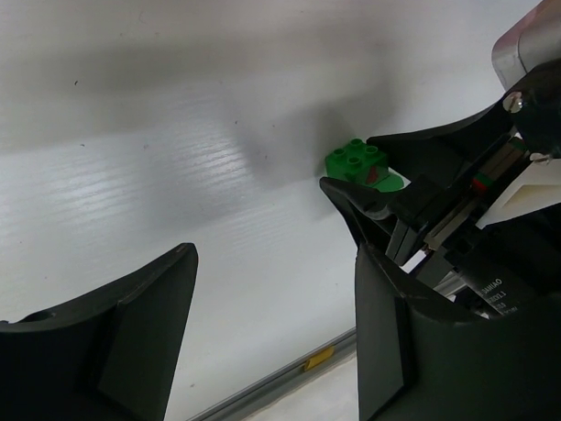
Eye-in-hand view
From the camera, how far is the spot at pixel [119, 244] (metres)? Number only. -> 0.207
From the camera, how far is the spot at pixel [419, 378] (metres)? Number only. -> 0.069
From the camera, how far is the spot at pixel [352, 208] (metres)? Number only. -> 0.228
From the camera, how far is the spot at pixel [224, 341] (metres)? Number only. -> 0.298
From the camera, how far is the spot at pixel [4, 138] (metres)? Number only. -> 0.154
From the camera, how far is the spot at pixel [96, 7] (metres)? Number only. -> 0.151
